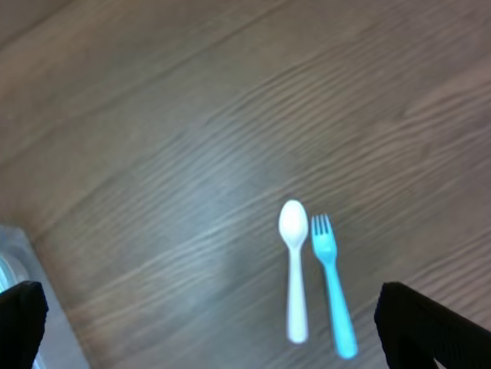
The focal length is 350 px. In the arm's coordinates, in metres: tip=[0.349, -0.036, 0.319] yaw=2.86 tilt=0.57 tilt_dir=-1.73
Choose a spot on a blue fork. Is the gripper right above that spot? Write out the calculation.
Blue fork: pixel (321, 229)
Spot straight below the gripper: (228, 241)
Offset right in the picture: about 0.108 m
Offset up in the picture: about 0.014 m
Picture right, in the arm's axes = (cos(yaw), sin(yaw)) = (cos(2.86), sin(2.86)) = (-0.961, 0.278)
Picture up, in the arm's axes = (-sin(yaw), cos(yaw)) = (-0.278, -0.961)
Move = offset right * picture right + offset up * picture up = 0.108 * (-0.961, 0.278) + 0.014 * (-0.278, -0.961) = (-0.108, 0.017) m
Goal = tip + move = (0.349, -0.036) + (-0.108, 0.017) = (0.241, -0.019) m
Distance to move = sqrt((-0.108)^2 + 0.017^2) = 0.109 m
Lined up (within 0.02 m)? 0.109 >= 0.02, so no
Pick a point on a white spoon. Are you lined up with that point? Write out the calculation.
White spoon: pixel (292, 224)
Spot straight below the gripper: (228, 241)
Offset right in the picture: about 0.074 m
Offset up in the picture: about 0.020 m
Picture right, in the arm's axes = (cos(yaw), sin(yaw)) = (cos(2.86), sin(2.86)) = (-0.961, 0.278)
Picture up, in the arm's axes = (-sin(yaw), cos(yaw)) = (-0.278, -0.961)
Move = offset right * picture right + offset up * picture up = 0.074 * (-0.961, 0.278) + 0.020 * (-0.278, -0.961) = (-0.077, 0.001) m
Goal = tip + move = (0.349, -0.036) + (-0.077, 0.001) = (0.272, -0.035) m
Distance to move = sqrt((-0.077)^2 + 0.001^2) = 0.077 m
Lined up (within 0.02 m)? 0.077 >= 0.02, so no
